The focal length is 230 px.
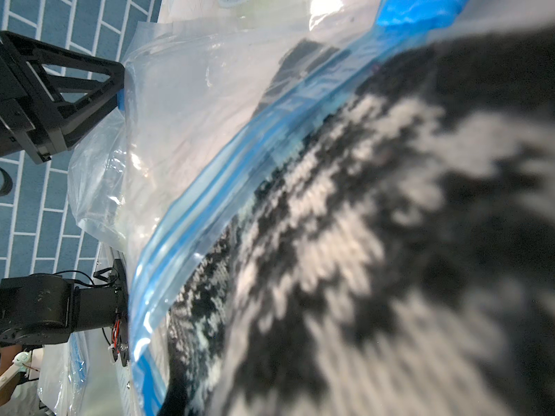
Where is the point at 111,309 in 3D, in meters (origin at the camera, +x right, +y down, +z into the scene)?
(-0.268, 0.152, 0.366)

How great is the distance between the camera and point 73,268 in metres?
0.582

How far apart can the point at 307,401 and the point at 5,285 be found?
0.440 m

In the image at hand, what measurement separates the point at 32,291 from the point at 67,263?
0.334 metres

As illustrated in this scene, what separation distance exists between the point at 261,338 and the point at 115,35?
2.123ft

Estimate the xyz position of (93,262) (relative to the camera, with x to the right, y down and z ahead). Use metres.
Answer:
(-0.490, 0.135, 0.607)

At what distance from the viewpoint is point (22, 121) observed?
0.161 meters

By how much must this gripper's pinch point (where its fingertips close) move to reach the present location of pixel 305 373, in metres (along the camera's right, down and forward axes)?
(0.008, -0.020, -0.044)

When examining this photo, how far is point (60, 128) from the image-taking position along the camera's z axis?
0.178 metres

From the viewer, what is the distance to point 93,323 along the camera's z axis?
35.5 cm

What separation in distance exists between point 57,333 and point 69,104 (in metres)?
0.302

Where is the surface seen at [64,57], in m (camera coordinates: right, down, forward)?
(-0.162, -0.106, 0.176)

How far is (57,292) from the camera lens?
0.319 m

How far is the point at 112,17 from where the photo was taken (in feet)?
1.536

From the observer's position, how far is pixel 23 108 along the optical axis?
0.532 feet

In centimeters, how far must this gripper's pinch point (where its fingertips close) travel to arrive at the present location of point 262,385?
4.3

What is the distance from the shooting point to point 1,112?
15.2 centimetres

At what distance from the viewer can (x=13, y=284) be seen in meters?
0.297

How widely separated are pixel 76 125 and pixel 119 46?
1.412 ft

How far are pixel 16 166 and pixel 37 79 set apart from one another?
449mm
